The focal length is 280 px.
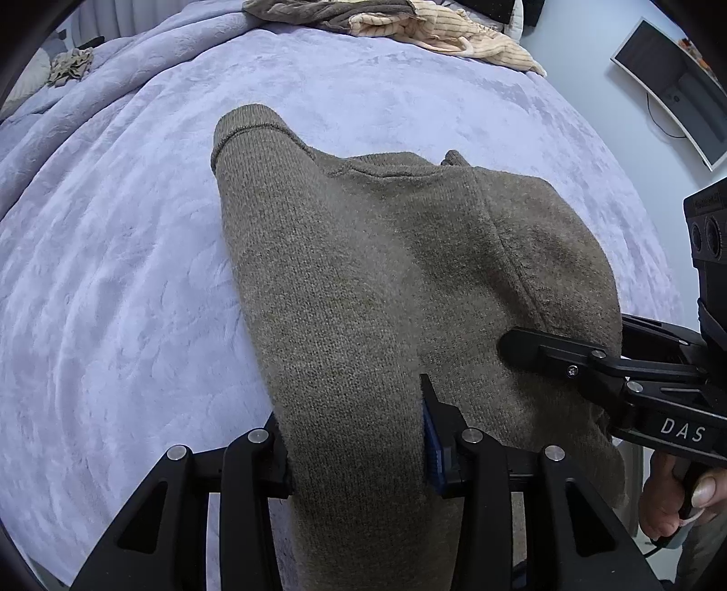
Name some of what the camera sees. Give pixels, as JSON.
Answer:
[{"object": "lilac plush blanket", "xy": [113, 272]}, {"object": "wall monitor", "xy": [672, 86]}, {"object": "olive-brown knitted sweater", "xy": [386, 282]}]

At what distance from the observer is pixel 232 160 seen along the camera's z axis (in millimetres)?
96

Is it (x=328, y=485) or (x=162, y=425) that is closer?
(x=328, y=485)

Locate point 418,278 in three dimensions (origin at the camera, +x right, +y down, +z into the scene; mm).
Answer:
(26, -16, 137)

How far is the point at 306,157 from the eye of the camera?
111 millimetres

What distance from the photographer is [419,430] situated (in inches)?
3.17

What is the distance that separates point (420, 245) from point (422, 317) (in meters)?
0.036

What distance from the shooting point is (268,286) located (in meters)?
0.082

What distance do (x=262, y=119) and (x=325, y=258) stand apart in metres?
0.082

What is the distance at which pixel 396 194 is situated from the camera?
0.492ft

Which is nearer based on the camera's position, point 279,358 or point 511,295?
point 279,358

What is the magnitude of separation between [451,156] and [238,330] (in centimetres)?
19.2

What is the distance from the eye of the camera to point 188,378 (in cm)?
13.4

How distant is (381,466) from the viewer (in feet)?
0.237

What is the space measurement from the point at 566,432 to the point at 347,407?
4.44 inches

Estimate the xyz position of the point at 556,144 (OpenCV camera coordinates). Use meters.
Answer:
(0.338, -0.294, 0.346)

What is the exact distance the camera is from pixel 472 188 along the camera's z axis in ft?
0.426

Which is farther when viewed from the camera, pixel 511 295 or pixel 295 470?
pixel 511 295
